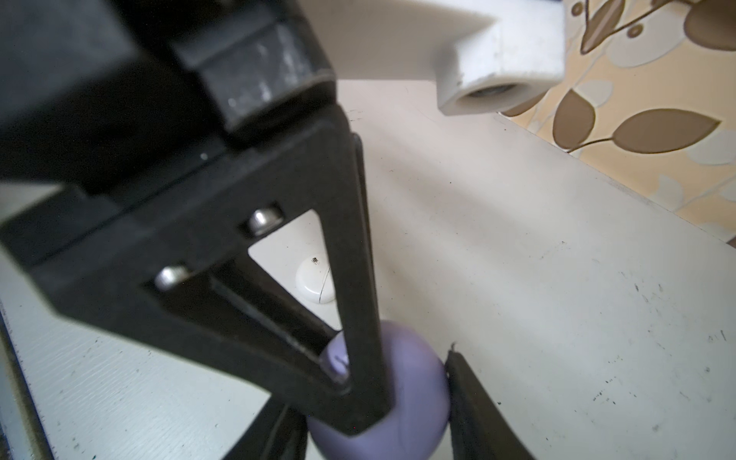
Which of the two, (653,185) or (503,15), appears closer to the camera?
(503,15)

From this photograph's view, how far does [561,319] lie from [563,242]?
0.380 ft

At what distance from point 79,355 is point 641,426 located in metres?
0.490

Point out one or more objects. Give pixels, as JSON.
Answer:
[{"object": "white case", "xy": [316, 283]}]

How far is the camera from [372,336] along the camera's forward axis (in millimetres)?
67

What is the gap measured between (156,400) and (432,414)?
0.240 metres

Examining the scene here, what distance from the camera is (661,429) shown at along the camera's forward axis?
9.46 inches

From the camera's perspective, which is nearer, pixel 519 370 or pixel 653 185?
pixel 519 370

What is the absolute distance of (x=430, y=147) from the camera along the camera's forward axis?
440mm

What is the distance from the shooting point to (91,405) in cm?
19.1

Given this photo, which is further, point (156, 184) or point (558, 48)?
point (558, 48)

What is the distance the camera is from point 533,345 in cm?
26.9

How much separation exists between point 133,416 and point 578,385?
1.252 ft

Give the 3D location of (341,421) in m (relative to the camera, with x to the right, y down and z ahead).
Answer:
(-0.010, 0.052, 0.072)

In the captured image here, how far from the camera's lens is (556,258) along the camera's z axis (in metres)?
0.341

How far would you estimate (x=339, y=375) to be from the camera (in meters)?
0.079

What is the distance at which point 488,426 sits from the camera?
2.53 inches

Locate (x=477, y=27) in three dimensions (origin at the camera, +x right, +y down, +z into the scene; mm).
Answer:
(26, -49, 69)
